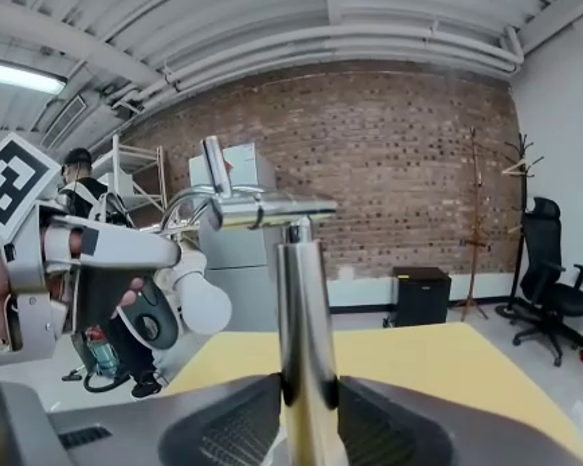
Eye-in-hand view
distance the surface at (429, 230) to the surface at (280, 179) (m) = 1.50
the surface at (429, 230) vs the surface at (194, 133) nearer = surface at (429, 230)
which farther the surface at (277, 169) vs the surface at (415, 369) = surface at (277, 169)
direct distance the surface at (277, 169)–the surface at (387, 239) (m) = 1.23
